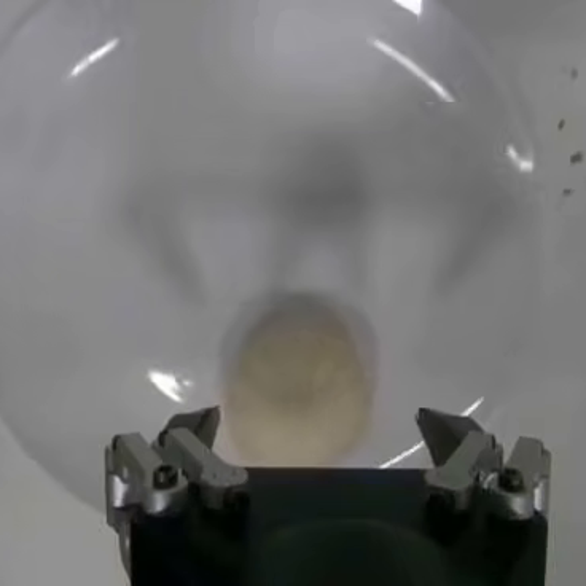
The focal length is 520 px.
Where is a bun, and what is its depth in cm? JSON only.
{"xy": [296, 382], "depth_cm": 29.4}
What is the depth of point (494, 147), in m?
0.293
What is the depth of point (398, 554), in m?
0.127
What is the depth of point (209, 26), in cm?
27.3
